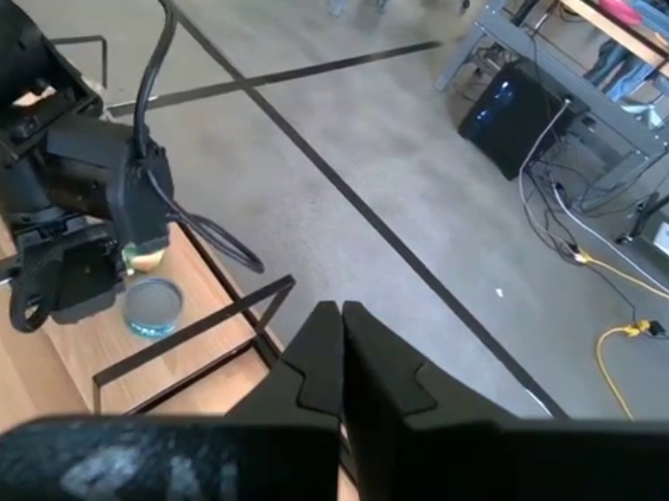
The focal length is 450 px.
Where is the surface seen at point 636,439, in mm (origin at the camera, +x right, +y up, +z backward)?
(22, -14, -36)

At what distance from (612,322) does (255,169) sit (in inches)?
76.57

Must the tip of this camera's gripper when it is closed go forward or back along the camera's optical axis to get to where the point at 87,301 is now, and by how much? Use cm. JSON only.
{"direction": "forward", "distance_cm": 20.1}

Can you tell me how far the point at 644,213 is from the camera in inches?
118.10

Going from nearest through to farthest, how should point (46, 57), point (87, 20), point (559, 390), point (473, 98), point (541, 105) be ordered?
point (46, 57) → point (559, 390) → point (87, 20) → point (541, 105) → point (473, 98)

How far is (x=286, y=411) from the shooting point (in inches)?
2.29

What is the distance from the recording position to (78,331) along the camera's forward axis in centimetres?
46.2

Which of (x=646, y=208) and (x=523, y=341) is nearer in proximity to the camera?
(x=523, y=341)

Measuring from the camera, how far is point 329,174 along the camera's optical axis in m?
2.251

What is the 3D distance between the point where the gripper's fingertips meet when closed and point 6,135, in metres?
0.252

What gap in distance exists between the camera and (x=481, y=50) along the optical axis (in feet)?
10.810

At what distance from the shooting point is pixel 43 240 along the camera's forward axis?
0.312 m

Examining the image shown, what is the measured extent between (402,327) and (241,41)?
1.975 m

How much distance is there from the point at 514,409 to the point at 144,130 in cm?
190.5

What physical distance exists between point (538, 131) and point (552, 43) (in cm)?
67.9

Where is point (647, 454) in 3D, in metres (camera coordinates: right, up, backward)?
(0.023, -0.015, -0.036)

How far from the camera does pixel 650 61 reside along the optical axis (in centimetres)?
230.6

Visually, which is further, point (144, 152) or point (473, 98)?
point (473, 98)

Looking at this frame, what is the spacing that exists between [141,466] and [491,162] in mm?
3102

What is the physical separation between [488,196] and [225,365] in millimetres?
2392

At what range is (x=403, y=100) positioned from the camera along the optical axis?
2.956m

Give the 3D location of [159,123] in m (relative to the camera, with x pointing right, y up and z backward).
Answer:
(-0.811, 0.591, -2.013)

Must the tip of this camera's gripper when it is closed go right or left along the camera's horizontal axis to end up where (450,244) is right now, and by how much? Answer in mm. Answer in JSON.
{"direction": "right", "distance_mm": 566}

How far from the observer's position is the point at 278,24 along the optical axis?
116.57 inches

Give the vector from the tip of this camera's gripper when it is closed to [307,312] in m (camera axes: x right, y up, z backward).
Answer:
(-0.107, -0.217, -1.608)

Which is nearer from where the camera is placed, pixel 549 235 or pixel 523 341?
pixel 523 341

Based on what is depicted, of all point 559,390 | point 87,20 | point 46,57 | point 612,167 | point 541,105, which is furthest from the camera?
point 612,167
